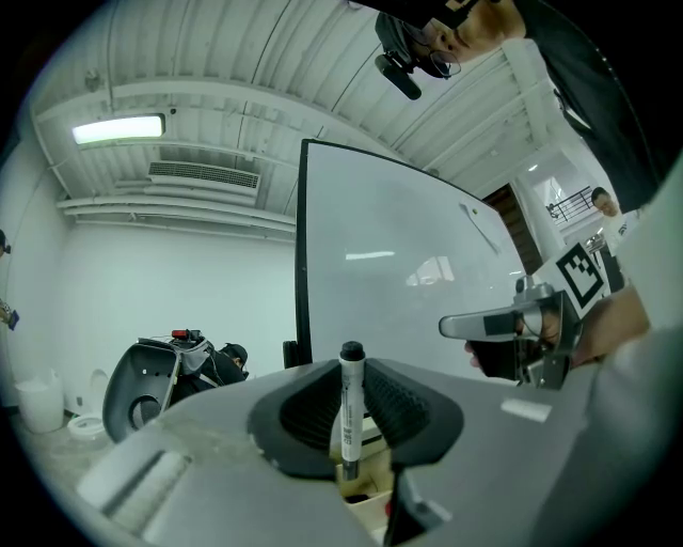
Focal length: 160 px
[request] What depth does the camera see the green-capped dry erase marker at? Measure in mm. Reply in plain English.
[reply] There isn't a green-capped dry erase marker in this view.
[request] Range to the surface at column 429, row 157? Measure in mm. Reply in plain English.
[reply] The camera is 1479 mm from the surface at column 429, row 157.
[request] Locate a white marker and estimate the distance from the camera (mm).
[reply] column 345, row 418, 101 mm
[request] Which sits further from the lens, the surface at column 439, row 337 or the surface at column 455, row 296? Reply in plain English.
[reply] The surface at column 455, row 296.
